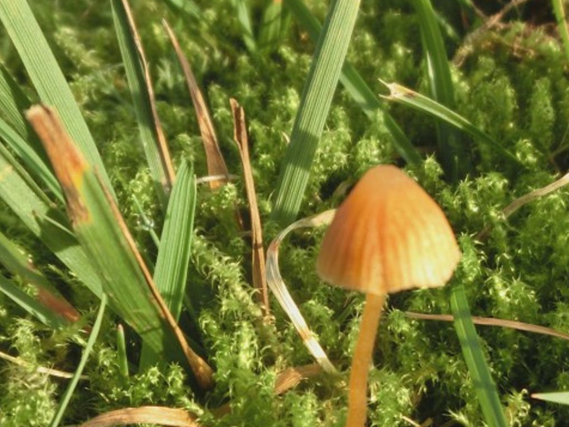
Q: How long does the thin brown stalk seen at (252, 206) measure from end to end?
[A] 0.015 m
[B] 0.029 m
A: B
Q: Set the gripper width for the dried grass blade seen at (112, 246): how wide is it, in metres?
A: 0.005 m.
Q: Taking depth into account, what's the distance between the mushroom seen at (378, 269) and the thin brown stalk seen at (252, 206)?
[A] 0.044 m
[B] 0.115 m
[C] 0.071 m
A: A
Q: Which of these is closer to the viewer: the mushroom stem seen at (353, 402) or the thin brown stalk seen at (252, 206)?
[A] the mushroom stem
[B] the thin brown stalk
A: A
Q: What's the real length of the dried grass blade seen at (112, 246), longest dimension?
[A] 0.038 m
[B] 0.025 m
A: A
